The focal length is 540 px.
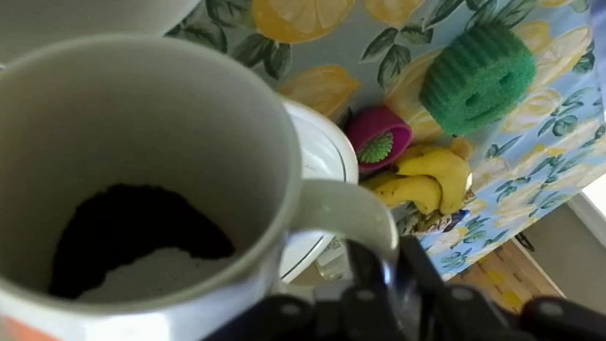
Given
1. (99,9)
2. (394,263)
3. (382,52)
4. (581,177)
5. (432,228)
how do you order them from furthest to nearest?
(581,177) → (432,228) → (382,52) → (99,9) → (394,263)

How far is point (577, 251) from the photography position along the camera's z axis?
238.5 centimetres

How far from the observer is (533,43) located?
0.505 metres

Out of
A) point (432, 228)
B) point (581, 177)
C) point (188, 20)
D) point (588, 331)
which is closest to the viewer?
point (588, 331)

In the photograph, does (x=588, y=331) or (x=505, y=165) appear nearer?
(x=588, y=331)

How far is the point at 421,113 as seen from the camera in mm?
494

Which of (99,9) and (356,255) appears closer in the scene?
(356,255)

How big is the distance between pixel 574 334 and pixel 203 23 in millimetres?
276

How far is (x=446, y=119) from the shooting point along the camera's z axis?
463 millimetres

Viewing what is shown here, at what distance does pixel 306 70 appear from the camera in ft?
1.286

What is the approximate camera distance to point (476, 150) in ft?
1.963

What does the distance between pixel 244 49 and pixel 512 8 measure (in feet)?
0.783

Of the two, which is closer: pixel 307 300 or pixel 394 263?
pixel 307 300

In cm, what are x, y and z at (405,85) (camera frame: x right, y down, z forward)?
(8.6, -7.1, 46.1)

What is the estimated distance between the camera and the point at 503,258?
1.133 meters

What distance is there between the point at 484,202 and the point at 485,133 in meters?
0.151

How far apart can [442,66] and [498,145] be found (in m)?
0.200

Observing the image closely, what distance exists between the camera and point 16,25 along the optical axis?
0.226 meters

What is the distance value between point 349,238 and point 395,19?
28.3cm

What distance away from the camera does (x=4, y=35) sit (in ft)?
0.721

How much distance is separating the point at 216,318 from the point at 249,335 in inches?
1.11

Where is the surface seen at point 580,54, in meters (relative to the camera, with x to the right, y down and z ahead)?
(0.278, -0.116, 0.554)

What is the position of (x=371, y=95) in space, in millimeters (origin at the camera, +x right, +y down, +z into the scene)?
(56, -61, 446)
